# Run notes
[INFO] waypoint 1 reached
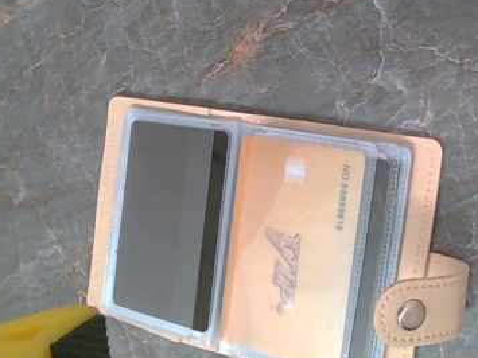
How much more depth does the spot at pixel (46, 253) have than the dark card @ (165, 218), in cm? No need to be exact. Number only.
5

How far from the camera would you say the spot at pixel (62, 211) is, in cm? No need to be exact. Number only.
29

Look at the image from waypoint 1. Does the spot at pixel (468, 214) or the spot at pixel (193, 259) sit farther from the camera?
spot at pixel (193, 259)

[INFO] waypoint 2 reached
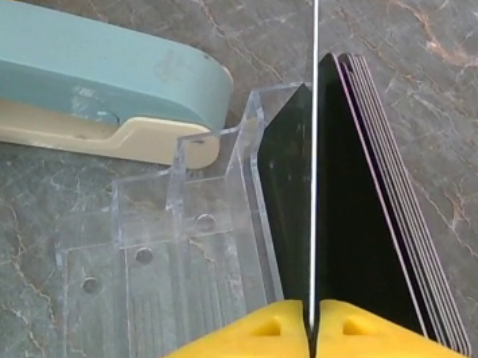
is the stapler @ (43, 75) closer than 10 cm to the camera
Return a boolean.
False

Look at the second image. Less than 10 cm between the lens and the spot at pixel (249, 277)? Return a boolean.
False

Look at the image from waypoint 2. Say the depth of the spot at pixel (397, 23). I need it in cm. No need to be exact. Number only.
31

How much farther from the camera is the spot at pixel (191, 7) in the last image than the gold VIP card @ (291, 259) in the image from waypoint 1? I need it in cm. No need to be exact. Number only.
10

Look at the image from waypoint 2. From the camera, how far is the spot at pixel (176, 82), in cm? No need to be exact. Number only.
22

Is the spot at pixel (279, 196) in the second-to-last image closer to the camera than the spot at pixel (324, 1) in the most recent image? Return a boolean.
True

